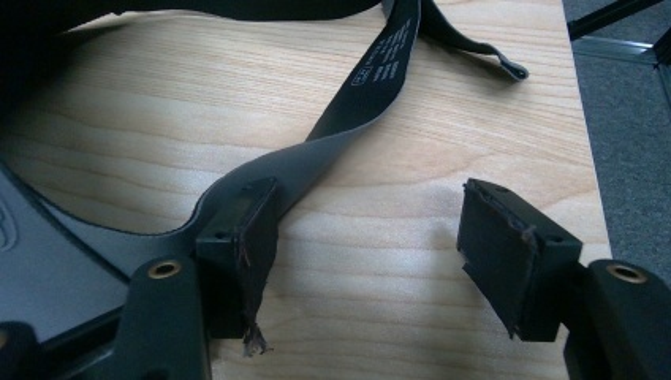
In this image, the depth of the spot at column 95, row 205 is roughly 0.12m.
The spot at column 231, row 72 is at a depth of 0.15m.
Taking depth into account, the spot at column 562, row 212 and the spot at column 252, row 122 are 0.11m apart.
The direct distance between the spot at column 95, row 205 and the spot at column 481, row 192 works out to 0.12m.
In camera coordinates, the spot at column 500, row 206 has a depth of 0.08m.
The camera is separated from the spot at column 481, row 192 by 0.08m.
Comparing the spot at column 562, row 212 with the spot at column 454, row 114, the object at greater depth is the spot at column 454, row 114.
Measured from the camera, the spot at column 252, row 122 is 0.13m away.
